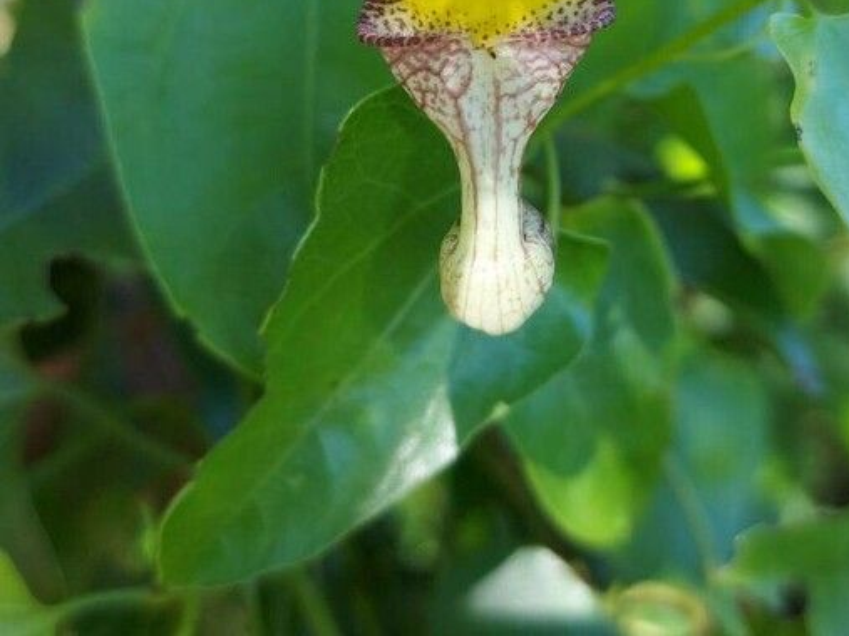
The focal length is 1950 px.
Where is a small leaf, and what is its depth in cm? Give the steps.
Pixel: (365, 362)
Endpoints: (235, 579), (452, 161)
Size in the image = √((452 - 235)² + (579 - 161)²) = 471 px
Real size ≈ 4.9 cm
Depth = focal length · real size / size in the image = 1950 · 4.9 / 471 = 20.3 cm
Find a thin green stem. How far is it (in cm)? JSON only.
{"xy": [657, 57], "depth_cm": 21.0}
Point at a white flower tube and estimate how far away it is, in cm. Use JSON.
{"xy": [488, 81], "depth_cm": 18.3}
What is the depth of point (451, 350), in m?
0.20
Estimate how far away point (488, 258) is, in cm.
18.2
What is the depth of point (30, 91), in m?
0.25
